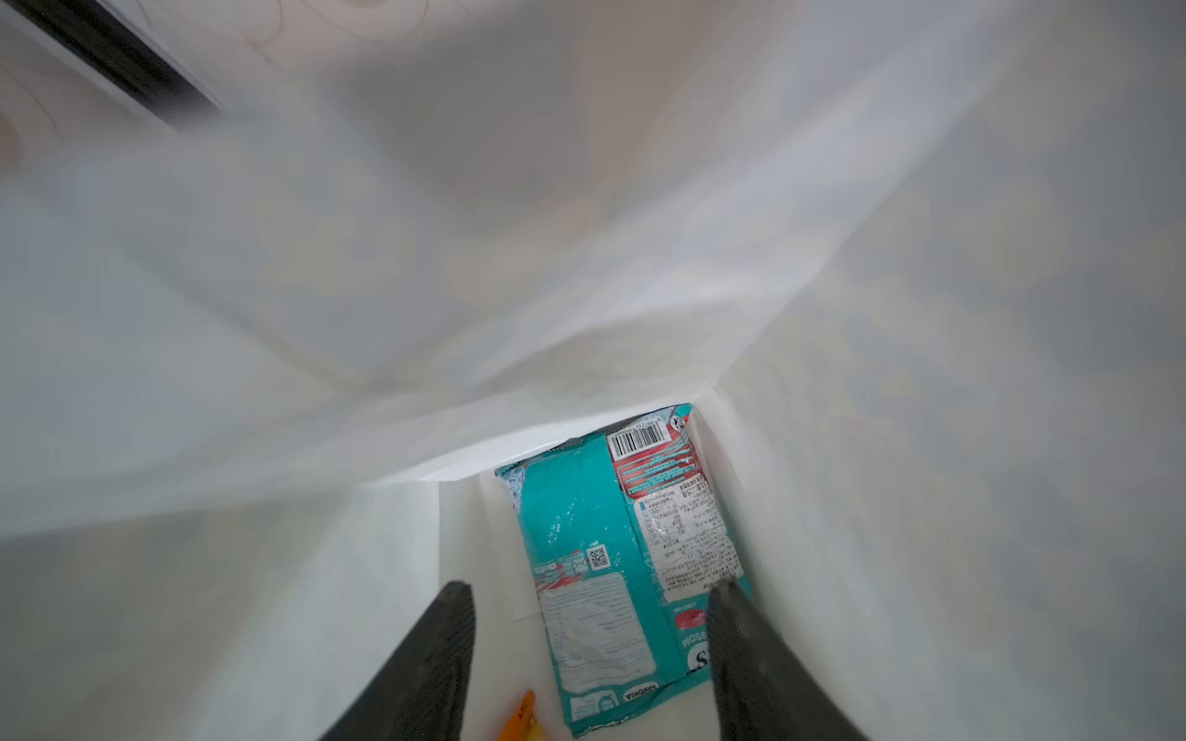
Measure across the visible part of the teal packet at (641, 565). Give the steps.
Actual span ~ 12.6 cm
Edges: (539, 598), (729, 537)
Span in pixels = sqrt((729 - 539)**2 + (598 - 537)**2) = 200 px
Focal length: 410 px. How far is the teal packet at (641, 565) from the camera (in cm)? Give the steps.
Depth = focal length * actual span / span in pixels = 410 * 12.6 / 200 = 25.8 cm
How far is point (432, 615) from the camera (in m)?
0.080
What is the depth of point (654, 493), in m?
0.267
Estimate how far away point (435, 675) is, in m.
0.072
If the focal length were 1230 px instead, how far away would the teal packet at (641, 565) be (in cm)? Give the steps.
Depth = focal length * actual span / span in pixels = 1230 * 12.6 / 200 = 77.5 cm
